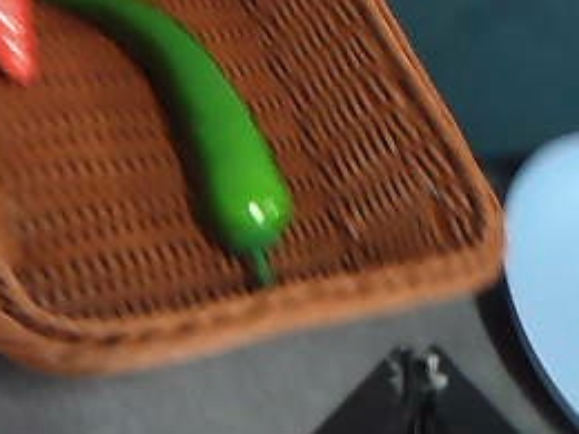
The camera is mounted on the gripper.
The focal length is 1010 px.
The vector from the brown wicker basket at (357, 110) to the point at (502, 47) has a length of 14.8 cm.
The point at (373, 90) is at a depth of 42.6 cm.
distance from the point at (41, 352) to the green pepper at (183, 105) is roughly 14.1 cm
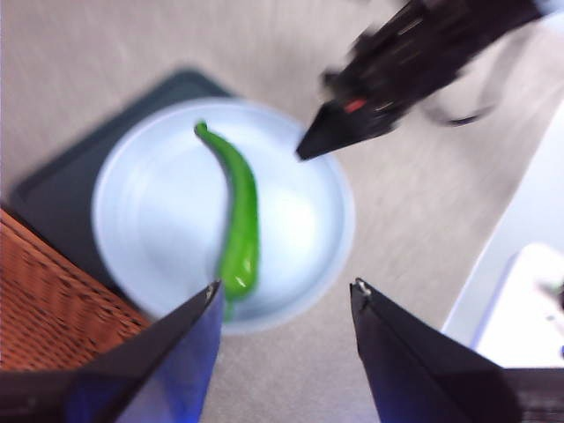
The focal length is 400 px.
The vector from the pepper at (235, 227) to the plate at (300, 229) has a length of 9.8 cm.
The pepper at (235, 227) is at a depth of 34.0 cm.
distance from the point at (293, 48) to the point at (3, 73) is roughly 36.2 cm
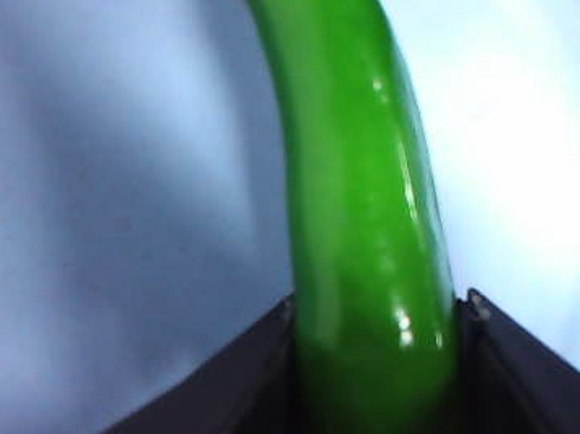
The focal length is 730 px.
The vector from the point at (454, 271) to the pepper at (343, 134) has a length of 11.5 cm.
The point at (514, 384) is at a depth of 9.6 cm.
distance from the point at (285, 149) to the point at (514, 384) is roughly 5.5 cm
